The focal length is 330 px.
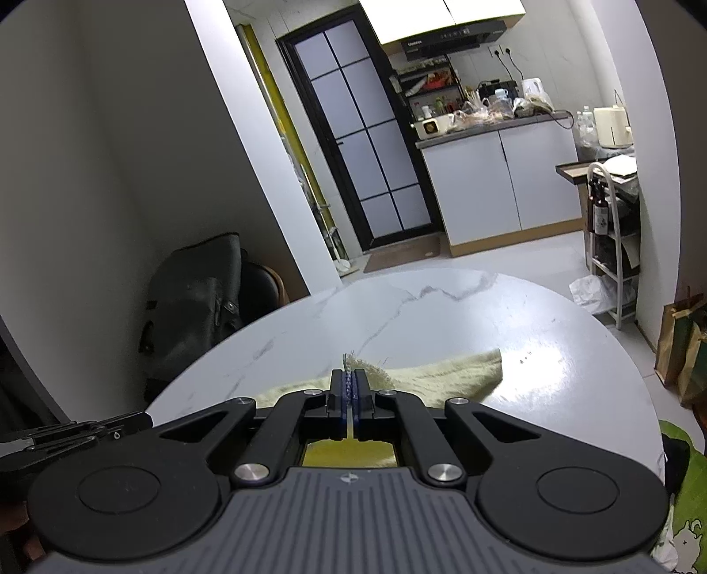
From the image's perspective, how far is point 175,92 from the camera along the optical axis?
2.271 ft

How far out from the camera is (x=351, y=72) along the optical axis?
1992 millimetres

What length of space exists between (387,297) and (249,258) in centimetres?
58.7

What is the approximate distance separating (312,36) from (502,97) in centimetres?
146.8

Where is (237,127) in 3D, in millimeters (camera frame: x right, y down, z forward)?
(-296, -458, 743)

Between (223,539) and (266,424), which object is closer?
(223,539)

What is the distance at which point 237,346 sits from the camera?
0.476 metres

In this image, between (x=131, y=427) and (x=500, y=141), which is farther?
(x=500, y=141)

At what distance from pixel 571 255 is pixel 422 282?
1.610 m

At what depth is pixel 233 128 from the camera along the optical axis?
29.05 inches

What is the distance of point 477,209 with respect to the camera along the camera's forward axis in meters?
1.844

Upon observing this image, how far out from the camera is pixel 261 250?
904 millimetres

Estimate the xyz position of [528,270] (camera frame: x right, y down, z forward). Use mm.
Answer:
(979, -168, 1606)

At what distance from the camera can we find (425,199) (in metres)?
2.394

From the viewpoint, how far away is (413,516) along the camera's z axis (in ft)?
0.147

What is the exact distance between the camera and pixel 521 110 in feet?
4.879

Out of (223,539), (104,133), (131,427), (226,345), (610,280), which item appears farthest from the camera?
(610,280)

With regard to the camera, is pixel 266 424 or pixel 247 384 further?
pixel 247 384

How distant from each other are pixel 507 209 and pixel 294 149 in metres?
1.582

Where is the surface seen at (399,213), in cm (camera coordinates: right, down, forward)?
(39.0, -69.7, 250.9)

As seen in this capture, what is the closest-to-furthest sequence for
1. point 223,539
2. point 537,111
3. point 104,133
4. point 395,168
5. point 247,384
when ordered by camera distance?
point 223,539
point 247,384
point 104,133
point 537,111
point 395,168

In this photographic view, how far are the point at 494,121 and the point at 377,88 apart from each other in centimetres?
93.9

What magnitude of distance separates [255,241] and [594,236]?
1262mm
